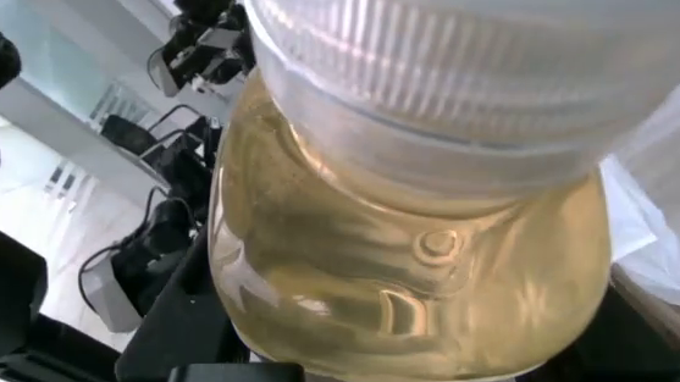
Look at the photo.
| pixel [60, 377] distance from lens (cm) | 26.7 |
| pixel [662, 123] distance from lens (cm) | 44.6 |
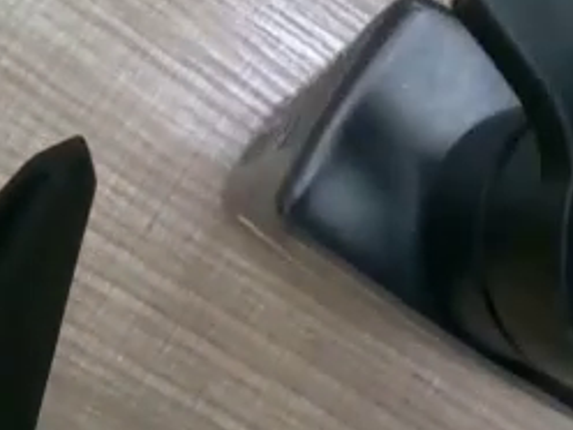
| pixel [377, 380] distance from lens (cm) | 19.9 |
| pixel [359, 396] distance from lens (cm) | 19.9 |
